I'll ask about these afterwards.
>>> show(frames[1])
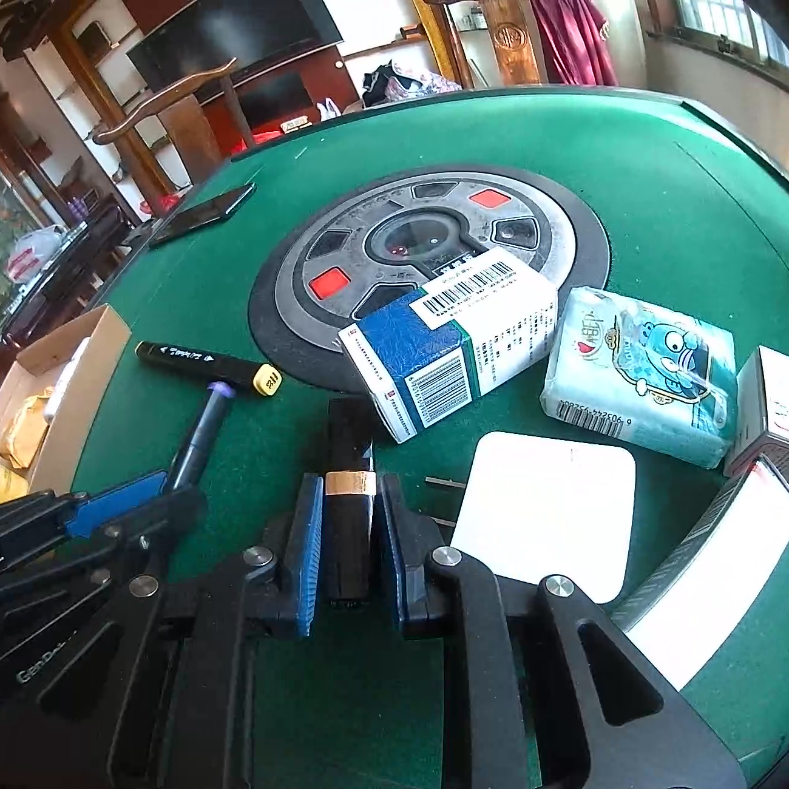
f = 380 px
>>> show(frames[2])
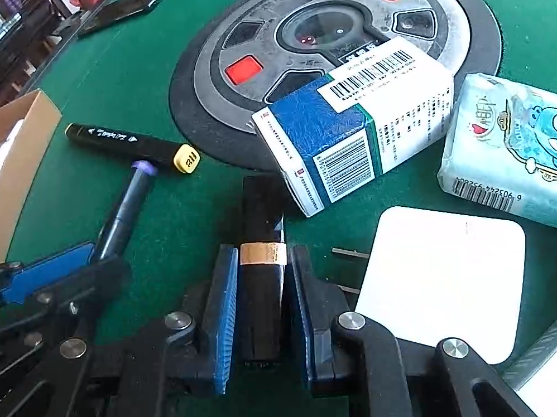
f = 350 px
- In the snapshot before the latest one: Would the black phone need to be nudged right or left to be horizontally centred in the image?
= right
